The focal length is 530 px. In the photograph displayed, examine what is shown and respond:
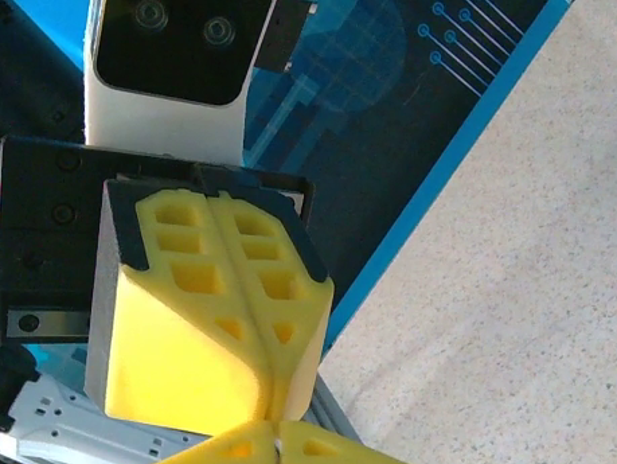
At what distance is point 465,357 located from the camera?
52.9 centimetres

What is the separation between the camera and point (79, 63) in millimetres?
676

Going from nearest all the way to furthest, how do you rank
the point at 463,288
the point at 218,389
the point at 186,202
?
the point at 218,389 → the point at 186,202 → the point at 463,288

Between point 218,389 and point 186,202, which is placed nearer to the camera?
point 218,389

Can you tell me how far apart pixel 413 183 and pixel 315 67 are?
23.3 centimetres

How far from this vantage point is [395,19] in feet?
2.548

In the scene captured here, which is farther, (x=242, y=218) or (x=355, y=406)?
(x=355, y=406)

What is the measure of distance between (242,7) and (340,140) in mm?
658

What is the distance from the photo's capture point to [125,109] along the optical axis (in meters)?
0.148

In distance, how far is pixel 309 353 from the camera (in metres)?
0.104

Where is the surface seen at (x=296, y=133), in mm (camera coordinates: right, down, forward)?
(-18, -142, 771)

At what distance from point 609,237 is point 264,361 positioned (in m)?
0.465

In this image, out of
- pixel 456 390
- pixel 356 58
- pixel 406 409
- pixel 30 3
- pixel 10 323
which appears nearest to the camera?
pixel 10 323

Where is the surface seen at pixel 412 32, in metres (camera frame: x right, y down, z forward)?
(0.149, -0.289, 0.787)

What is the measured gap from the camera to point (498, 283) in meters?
0.553

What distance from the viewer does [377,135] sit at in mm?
804

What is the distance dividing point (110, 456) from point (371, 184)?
54.0cm

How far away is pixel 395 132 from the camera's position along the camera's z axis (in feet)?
2.661

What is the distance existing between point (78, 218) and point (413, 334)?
0.523 meters

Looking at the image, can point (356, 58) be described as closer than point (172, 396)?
No

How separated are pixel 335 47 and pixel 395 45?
92mm

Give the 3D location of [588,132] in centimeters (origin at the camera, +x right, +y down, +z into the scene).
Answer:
(29.2, -10.4, 57.3)

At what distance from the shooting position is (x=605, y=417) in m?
0.383
